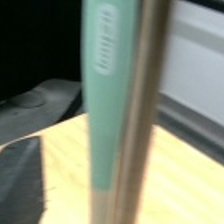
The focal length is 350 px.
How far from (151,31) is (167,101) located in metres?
1.773

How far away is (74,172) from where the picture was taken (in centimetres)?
59.3

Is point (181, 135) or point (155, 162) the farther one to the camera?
point (181, 135)

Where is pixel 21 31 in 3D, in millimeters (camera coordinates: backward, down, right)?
(-1619, -365, -410)

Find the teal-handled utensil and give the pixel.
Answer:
(106, 90)

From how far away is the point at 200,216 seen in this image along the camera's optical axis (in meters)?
0.525

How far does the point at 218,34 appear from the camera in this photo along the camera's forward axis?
1584 millimetres

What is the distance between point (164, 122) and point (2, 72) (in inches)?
33.50

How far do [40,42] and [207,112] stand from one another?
89.4cm

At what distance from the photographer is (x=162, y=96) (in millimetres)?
1929

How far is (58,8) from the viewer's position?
5.527ft

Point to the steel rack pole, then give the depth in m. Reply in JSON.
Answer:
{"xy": [143, 98], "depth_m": 0.182}

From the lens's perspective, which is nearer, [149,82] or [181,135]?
[149,82]

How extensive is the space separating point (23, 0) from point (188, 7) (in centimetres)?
75.0

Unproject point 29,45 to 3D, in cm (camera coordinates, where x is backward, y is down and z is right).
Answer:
(-168.8, -31.4, -39.0)

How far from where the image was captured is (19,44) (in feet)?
5.413

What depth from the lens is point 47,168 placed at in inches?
23.49

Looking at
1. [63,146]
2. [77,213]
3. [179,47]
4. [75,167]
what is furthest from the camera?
[179,47]

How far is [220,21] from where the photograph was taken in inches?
61.30
